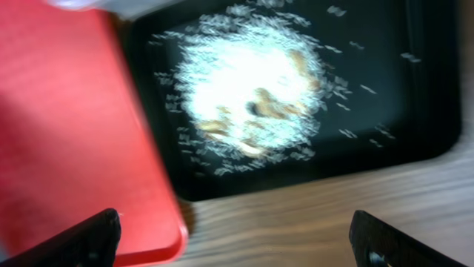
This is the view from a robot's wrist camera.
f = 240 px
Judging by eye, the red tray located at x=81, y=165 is 30.7 cm from the camera.
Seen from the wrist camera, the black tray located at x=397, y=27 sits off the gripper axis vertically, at 6.9 cm up.
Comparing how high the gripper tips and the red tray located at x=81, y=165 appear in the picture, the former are lower.
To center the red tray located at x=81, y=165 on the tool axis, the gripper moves 19.8 cm left and 9.4 cm down.
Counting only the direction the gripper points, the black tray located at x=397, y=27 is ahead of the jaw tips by 16.1 cm.
